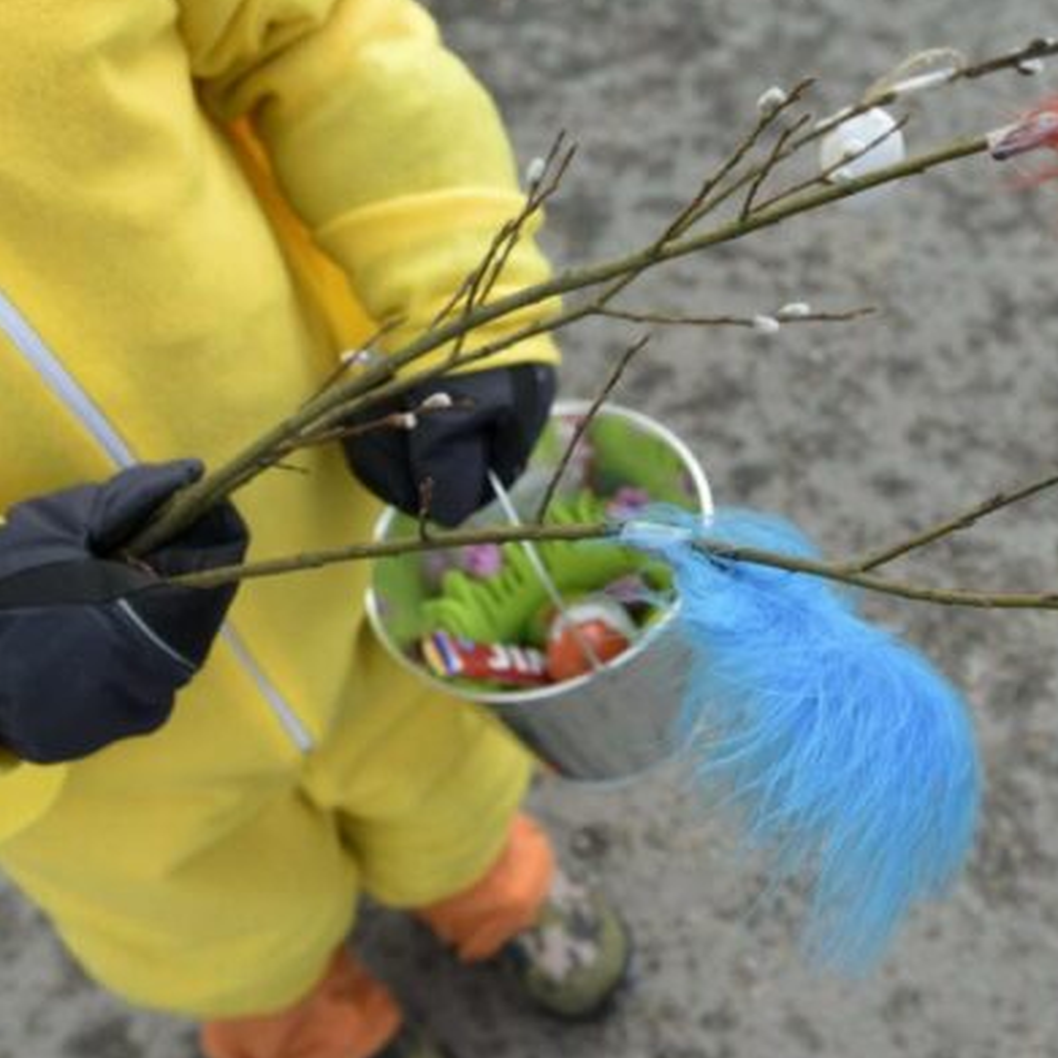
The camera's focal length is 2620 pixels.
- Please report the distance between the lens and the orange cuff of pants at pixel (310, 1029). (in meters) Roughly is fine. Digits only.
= 1.26
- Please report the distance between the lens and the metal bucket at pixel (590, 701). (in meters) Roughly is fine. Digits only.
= 1.03
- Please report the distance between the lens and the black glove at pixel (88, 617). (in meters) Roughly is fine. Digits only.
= 0.91
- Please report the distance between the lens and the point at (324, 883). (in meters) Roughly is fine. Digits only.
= 1.19
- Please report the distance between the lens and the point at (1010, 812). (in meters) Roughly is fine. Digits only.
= 1.43
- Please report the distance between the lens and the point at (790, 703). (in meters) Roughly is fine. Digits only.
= 0.87
